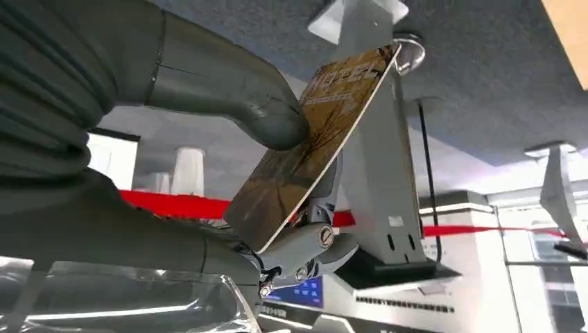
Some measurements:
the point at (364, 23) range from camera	1079 millimeters
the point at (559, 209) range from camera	2671 millimeters
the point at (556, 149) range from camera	2769 millimeters
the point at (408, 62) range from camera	1512 millimeters
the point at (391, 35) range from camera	1156 millimeters
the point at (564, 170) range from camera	2734 millimeters
